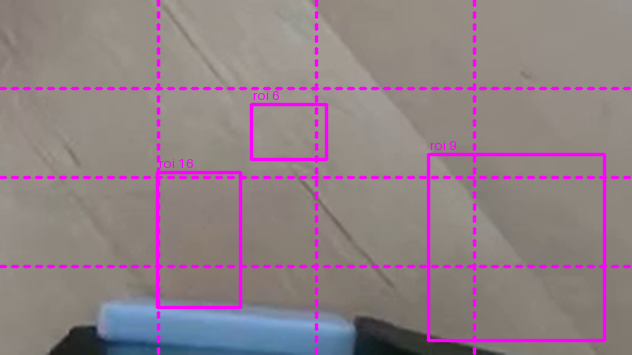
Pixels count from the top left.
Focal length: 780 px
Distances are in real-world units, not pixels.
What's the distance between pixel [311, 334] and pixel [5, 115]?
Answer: The actual distance between pixel [311, 334] and pixel [5, 115] is close to 5.7 cm.
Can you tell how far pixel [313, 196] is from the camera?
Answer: The z-distance from the camera to pixel [313, 196] is 12.0 cm.
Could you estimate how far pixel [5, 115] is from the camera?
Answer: The camera sees pixel [5, 115] at a depth of 11.4 cm.
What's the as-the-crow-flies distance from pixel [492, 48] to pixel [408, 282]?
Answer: In the real scene, pixel [492, 48] and pixel [408, 282] are separated by 3.7 cm, point to point.
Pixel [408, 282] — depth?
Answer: The distance between the camera and pixel [408, 282] comes out to 12.1 cm.
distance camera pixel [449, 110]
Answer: Measured from the camera, pixel [449, 110] is 12.4 cm away.
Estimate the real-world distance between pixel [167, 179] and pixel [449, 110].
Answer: A string stretched from pixel [167, 179] to pixel [449, 110] would measure 4.4 cm.
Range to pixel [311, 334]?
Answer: The range from the camera to pixel [311, 334] is 10.0 cm.
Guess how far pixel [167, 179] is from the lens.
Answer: The scene depth at pixel [167, 179] is 11.7 cm.
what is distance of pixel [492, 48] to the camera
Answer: Pixel [492, 48] is at a depth of 12.5 cm.
